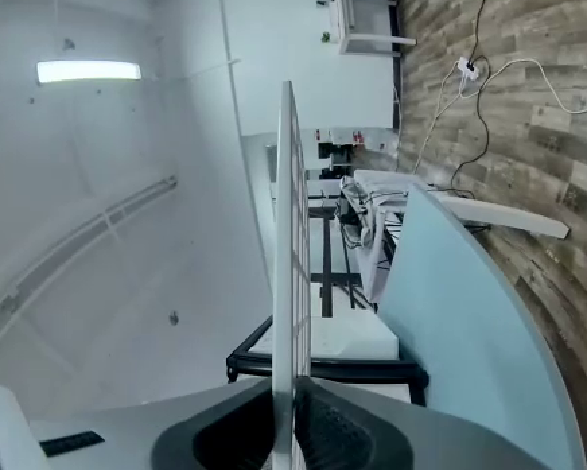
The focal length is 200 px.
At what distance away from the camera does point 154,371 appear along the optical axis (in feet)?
6.961

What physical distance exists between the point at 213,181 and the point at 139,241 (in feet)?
4.579

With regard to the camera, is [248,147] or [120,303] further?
[248,147]

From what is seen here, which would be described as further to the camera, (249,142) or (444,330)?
(249,142)

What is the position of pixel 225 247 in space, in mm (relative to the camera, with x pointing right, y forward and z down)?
(-1209, 3539, 193)

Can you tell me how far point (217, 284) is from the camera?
389.2cm

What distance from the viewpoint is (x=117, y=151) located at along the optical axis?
2.057 meters

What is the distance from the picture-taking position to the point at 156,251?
107.35 inches

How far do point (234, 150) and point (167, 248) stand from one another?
5.950ft

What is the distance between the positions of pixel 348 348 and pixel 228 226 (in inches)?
126.71

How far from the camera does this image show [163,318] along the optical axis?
2.589 meters

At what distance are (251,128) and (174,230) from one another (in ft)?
6.536

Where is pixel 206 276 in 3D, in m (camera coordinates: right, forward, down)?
(-1.719, 3.772, 0.781)

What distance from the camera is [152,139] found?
103.17 inches

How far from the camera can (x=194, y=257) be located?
3645 mm

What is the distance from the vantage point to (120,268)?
2.080 metres

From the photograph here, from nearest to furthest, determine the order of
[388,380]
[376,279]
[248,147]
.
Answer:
[388,380] → [376,279] → [248,147]

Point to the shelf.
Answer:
(290, 268)
